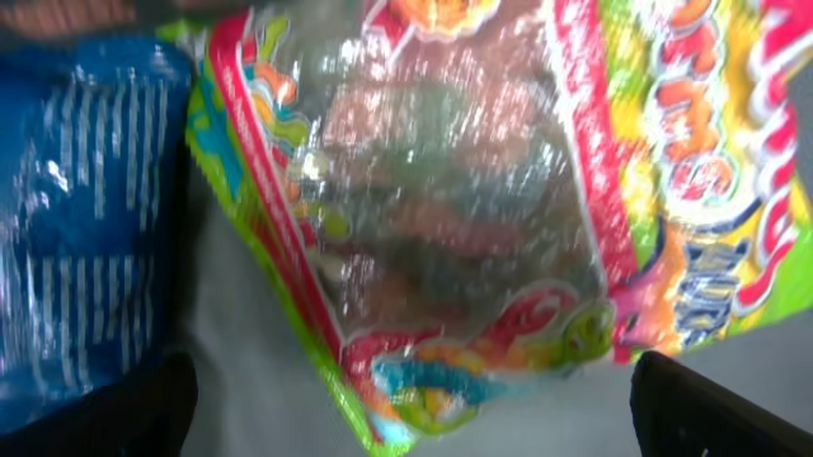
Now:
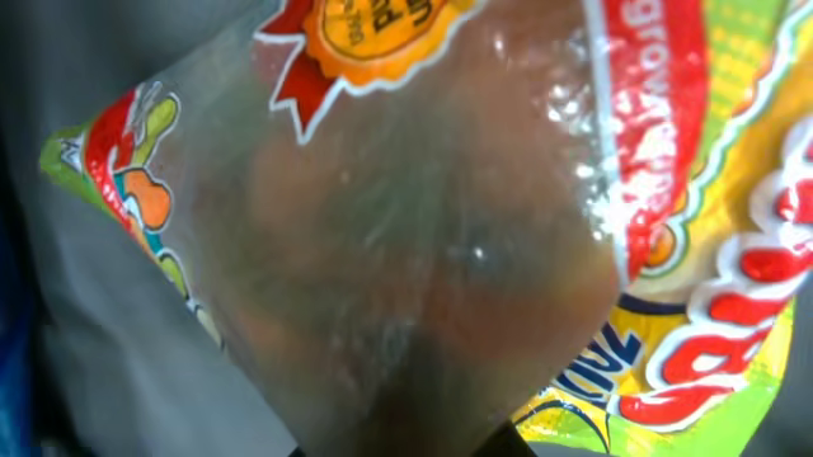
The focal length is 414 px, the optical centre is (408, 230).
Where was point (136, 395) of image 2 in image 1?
[224, 438]
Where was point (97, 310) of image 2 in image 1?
[212, 352]
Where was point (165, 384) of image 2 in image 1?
[252, 429]
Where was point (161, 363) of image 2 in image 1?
[254, 408]
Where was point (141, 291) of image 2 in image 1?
[254, 338]
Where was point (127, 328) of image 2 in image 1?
[233, 371]
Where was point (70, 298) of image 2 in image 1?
[194, 339]
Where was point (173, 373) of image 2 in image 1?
[262, 419]
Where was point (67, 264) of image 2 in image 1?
[200, 309]
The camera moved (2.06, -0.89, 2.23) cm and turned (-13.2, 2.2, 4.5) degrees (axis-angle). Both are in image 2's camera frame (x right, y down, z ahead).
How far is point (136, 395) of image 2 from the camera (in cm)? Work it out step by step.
Match in image 1: (224, 438)
Lens distortion: small
Without the rotation = (224, 438) rotated by (13.2, -2.2, -4.5) degrees = (234, 345)
Disparity in x = 234 - 136 = 98 px
Pixels from centre = 234 - 408 = -174 px
Depth = (focal length * move right - pixels from centre * move ahead) / disparity = (414 * 2.06 - (-174) * 2.23) / 98 = (852.84 - (-388.02)) / 98 = 1240.86 / 98 = 12.7 cm
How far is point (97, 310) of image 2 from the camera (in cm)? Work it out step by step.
Match in image 1: (212, 352)
Lens distortion: small
Without the rotation = (212, 352) rotated by (13.2, -2.2, -4.5) degrees = (208, 270)
Disparity in x = 208 - 97 = 111 px
Pixels from centre = 208 - 408 = -200 px
Depth = (focal length * move right - pixels from centre * move ahead) / disparity = (414 * 2.06 - (-200) * 2.23) / 111 = (852.84 - (-446)) / 111 = 1298.84 / 111 = 11.7 cm
